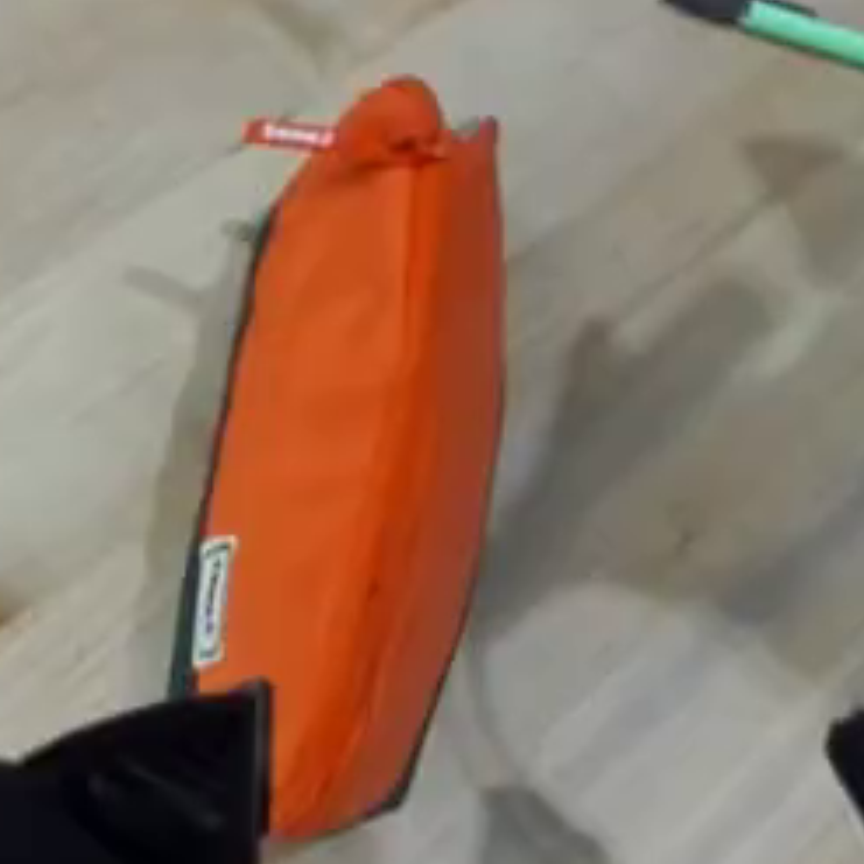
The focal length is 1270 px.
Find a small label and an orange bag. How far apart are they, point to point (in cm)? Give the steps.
Small label: pixel (208, 613), depth ≈ 36.8 cm
Orange bag: pixel (341, 526), depth ≈ 33.5 cm
Difference across the image ≈ 4.3 cm
Depth difference = 36.8 - 33.5 = 3.3 cm
Straight-line distance = sqrt(difference across the image^2 + depth difference^2) = sqrt(4.3^2 + 3.3^2) = 5.4 cm
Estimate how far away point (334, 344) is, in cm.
35.9
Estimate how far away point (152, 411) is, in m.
0.429
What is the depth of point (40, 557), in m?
0.410
